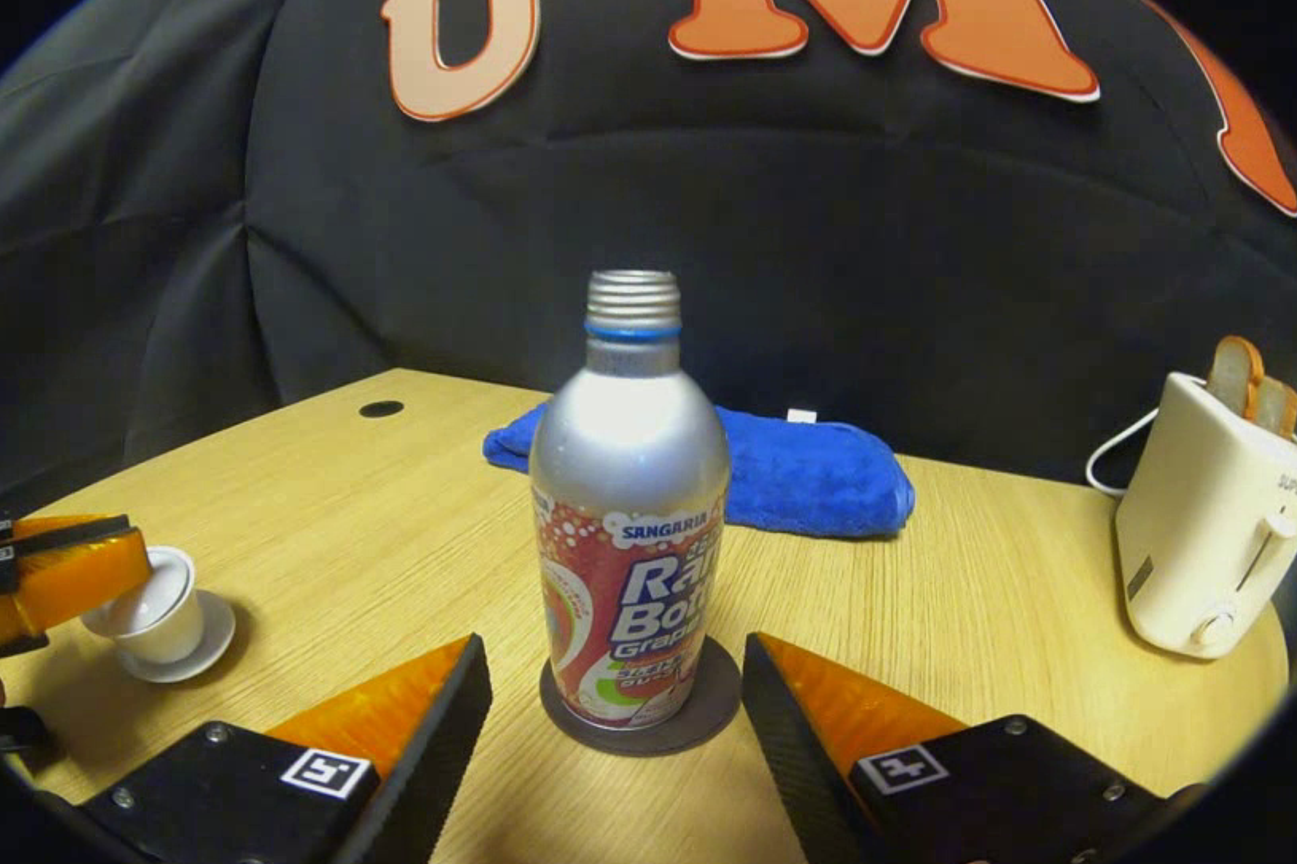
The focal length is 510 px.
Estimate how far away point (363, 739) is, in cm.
8.0
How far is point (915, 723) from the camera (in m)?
0.080
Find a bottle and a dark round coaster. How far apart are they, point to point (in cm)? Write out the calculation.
Bottle: at (629, 462), depth ≈ 11.9 cm
Dark round coaster: at (707, 713), depth ≈ 17.9 cm
Gap in the image plane ≈ 13.0 cm
Depth gap = 17.9 - 11.9 = 6.0 cm
Straight-line distance = sqrt(gap in the image plane^2 + depth gap^2) = sqrt(13.0^2 + 6.0^2) = 14.3 cm
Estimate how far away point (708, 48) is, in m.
0.303
